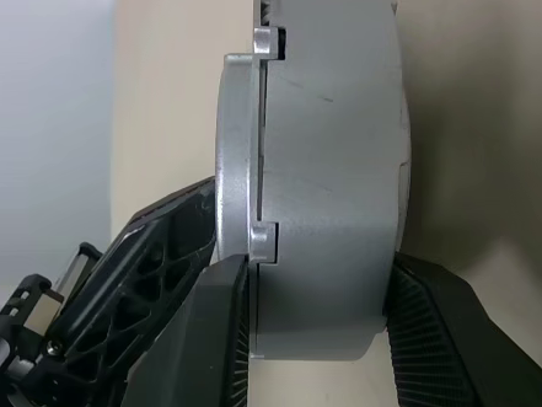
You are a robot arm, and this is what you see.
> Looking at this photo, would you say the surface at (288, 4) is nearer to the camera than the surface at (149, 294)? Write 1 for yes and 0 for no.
1
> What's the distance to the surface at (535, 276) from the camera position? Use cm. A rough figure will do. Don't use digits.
nine centimetres
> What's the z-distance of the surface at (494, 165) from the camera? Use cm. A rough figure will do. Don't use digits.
ten centimetres
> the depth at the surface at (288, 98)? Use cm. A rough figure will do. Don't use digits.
nine centimetres
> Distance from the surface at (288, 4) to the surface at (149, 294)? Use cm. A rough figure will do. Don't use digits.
nine centimetres
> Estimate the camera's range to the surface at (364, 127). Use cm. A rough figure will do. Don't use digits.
eight centimetres
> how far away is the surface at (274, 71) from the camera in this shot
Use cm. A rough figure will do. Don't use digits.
nine centimetres
